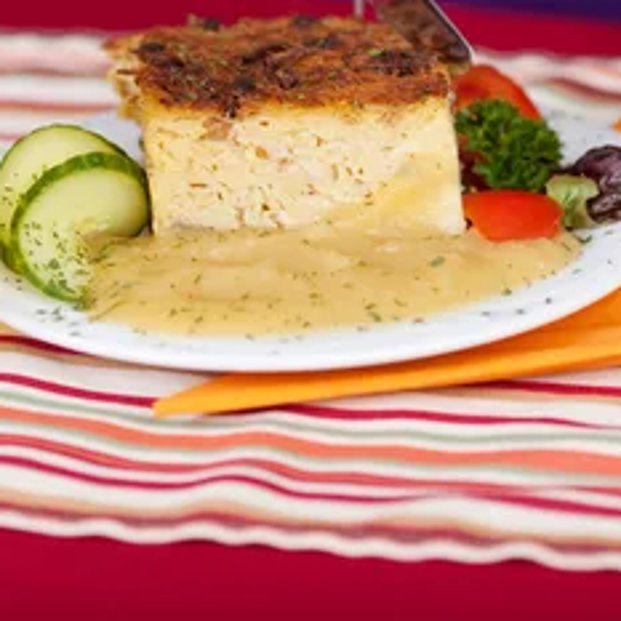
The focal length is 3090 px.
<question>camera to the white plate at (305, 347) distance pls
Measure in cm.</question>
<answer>95.9 centimeters</answer>
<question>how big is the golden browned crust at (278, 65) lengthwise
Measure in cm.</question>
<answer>11.3 centimeters</answer>
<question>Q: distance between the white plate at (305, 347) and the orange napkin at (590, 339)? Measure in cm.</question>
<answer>9.9 centimeters</answer>
